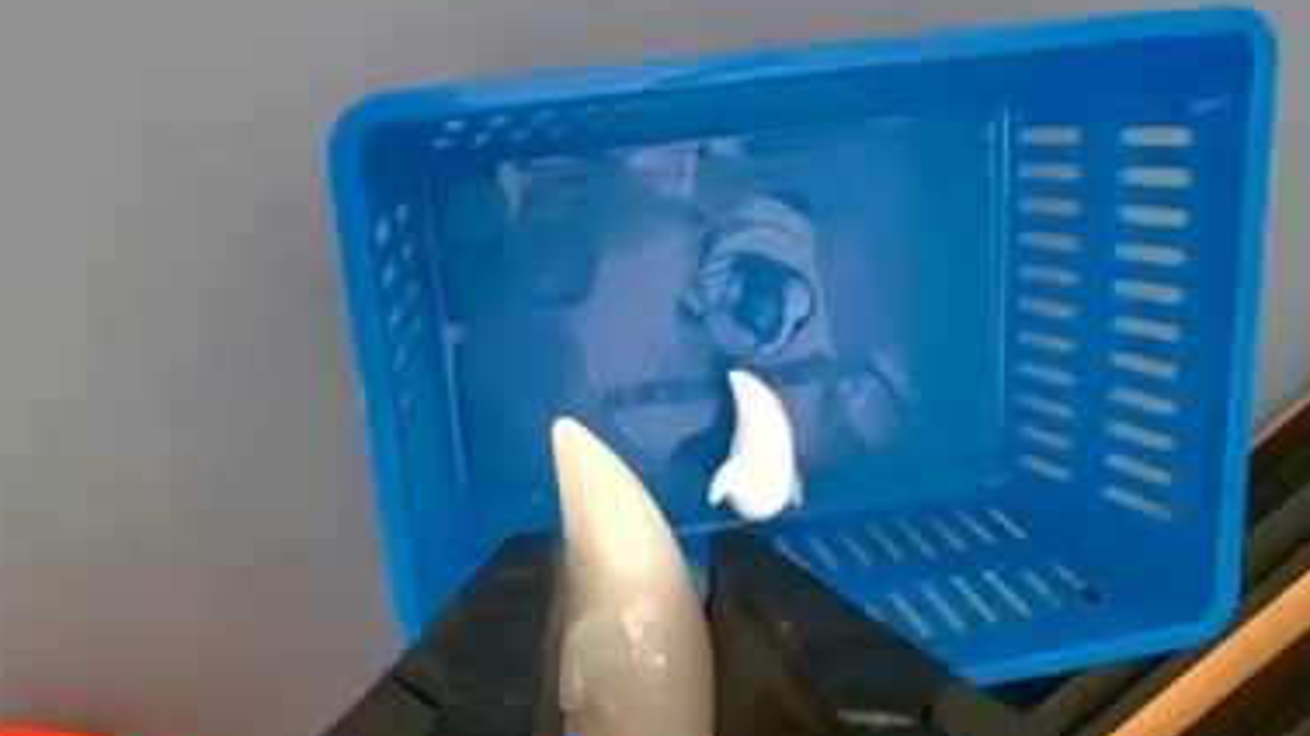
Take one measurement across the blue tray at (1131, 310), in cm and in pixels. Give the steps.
Actual size: about 15.2 cm
Edges: (367, 417), (1256, 328)
Size in the image = sqrt((1256 - 367)^2 + (417 - 328)^2) = 893 px
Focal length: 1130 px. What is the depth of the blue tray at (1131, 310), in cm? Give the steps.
Distance = focal length * actual size / size in the image = 1130 * 15.2 / 893 = 19.2 cm
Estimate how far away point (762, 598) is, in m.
0.089
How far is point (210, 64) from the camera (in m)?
0.208
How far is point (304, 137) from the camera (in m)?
0.214
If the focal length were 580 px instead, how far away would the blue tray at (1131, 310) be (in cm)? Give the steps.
Distance = focal length * actual size / size in the image = 580 * 15.2 / 893 = 9.9 cm
